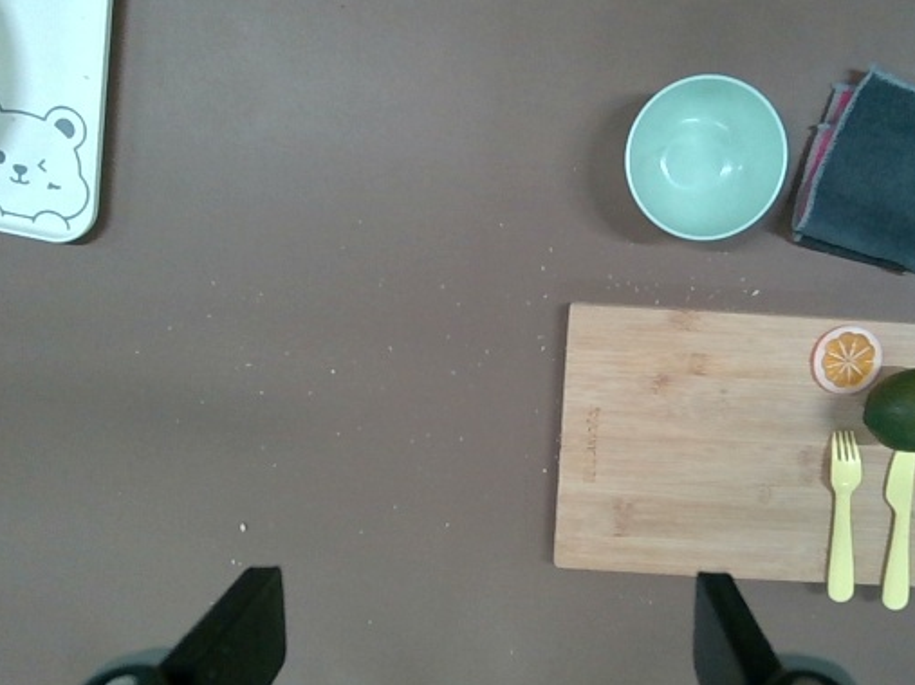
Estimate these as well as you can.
If this photo were flipped vertically, which side would the mint bowl at 708,137 be on, right or left?
=> right
If I poke the cutting board at 701,420 on its right side, will it slide toward the centre of the photo?
=> yes
